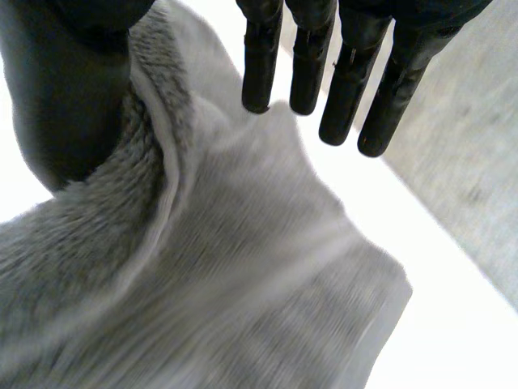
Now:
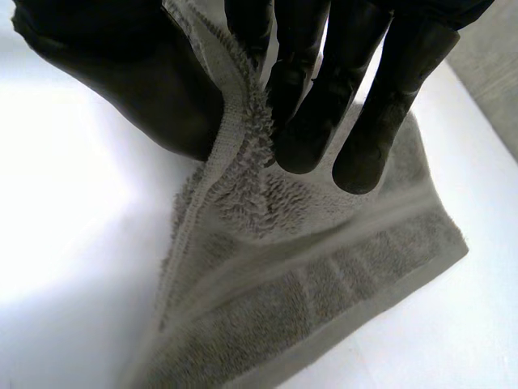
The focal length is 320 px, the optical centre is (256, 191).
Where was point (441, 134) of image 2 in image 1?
[338, 168]
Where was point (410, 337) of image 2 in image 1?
out of view
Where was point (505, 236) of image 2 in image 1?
[428, 279]
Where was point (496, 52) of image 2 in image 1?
[372, 87]
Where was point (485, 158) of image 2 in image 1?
[385, 192]
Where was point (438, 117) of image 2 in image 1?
[331, 151]
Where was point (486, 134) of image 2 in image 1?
[380, 168]
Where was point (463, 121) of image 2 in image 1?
[356, 155]
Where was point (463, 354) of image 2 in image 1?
out of view
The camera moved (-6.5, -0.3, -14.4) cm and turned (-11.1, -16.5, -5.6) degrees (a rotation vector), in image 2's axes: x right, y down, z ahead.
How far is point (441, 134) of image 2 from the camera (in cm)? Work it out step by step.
Match in image 1: (338, 168)
Lens distortion: small
Corrected for the turn = (338, 168) rotated by (11.1, 16.5, 5.6) degrees = (458, 111)
Disparity in y = 111 - 134 = -23 px
Pixels from centre = 111 - 191 = -80 px
Depth = (focal length * move down - pixels from centre * move ahead) / disparity = (320 * (-0.3) - (-80) * (-14.4)) / (-23) = (-96 - 1152) / (-23) = -1248 / (-23) = 54.3 cm
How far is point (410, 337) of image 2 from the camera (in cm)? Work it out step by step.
Match in image 1: out of view, so can't triangulate
Depth by eye ≈ 35.4 cm
